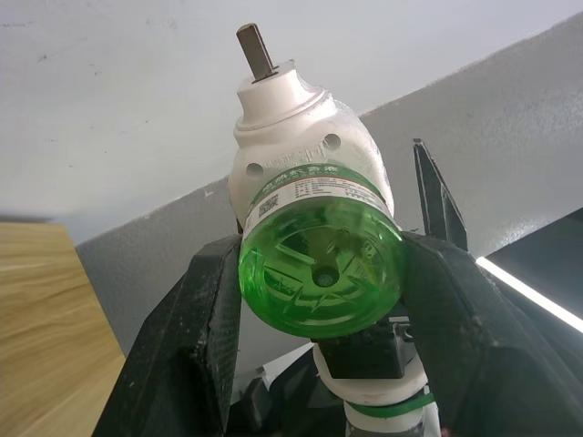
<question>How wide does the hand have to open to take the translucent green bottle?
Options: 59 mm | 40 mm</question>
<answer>40 mm</answer>
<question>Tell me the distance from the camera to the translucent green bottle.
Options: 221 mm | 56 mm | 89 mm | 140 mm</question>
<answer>89 mm</answer>
